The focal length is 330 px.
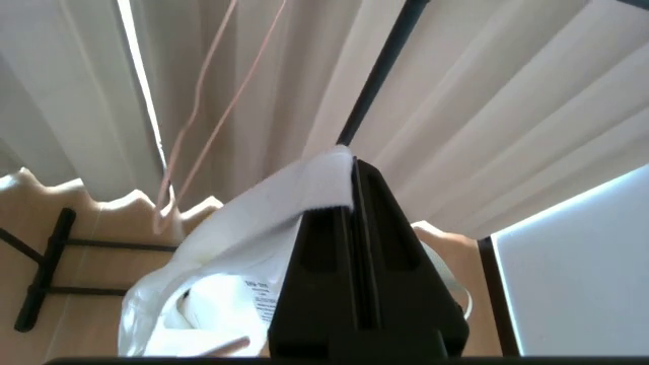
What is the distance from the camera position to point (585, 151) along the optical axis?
0.963 meters

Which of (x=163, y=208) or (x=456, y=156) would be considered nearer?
(x=456, y=156)

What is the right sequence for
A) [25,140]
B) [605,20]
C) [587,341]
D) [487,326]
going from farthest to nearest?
[487,326], [587,341], [25,140], [605,20]

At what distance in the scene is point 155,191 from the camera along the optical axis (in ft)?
3.904

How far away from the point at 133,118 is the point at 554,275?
4.949 feet

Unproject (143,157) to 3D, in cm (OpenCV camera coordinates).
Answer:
(-55.9, -7.9, 101.4)

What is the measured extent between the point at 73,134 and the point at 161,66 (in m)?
0.406

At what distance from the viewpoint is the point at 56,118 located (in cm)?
82.9

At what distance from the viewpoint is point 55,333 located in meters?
1.033

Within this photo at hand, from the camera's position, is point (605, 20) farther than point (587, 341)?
No

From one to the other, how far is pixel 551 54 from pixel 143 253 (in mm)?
1352

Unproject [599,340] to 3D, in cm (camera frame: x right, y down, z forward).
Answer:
(88.6, 50.7, 107.0)

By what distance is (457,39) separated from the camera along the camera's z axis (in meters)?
0.647

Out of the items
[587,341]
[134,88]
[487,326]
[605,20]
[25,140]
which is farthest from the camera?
[487,326]

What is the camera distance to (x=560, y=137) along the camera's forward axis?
911 mm

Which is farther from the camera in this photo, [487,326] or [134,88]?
[487,326]

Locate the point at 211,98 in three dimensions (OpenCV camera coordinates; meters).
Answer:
(-0.286, -0.212, 0.832)

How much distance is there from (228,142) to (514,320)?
53.62 inches

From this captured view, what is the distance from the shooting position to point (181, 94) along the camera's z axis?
797 millimetres

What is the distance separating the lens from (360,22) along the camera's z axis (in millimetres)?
604

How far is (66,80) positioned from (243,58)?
434mm

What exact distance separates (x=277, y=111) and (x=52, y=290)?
3.128ft

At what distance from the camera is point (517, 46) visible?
0.660m
